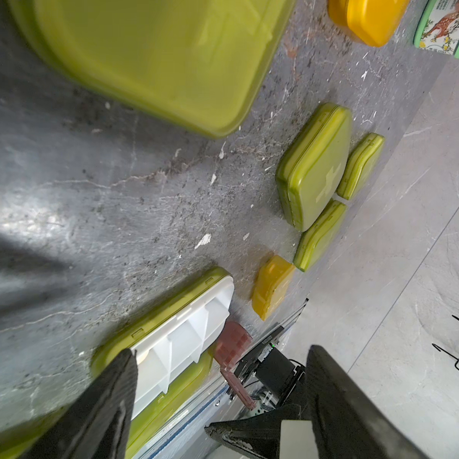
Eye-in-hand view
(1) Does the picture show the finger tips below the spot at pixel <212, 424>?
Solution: no
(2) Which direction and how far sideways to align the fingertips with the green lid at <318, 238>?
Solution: right 11.8cm
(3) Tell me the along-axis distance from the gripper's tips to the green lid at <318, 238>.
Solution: 20.8cm
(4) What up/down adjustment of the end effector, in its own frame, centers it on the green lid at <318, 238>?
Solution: down 7.2cm
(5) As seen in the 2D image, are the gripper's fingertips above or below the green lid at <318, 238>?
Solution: below
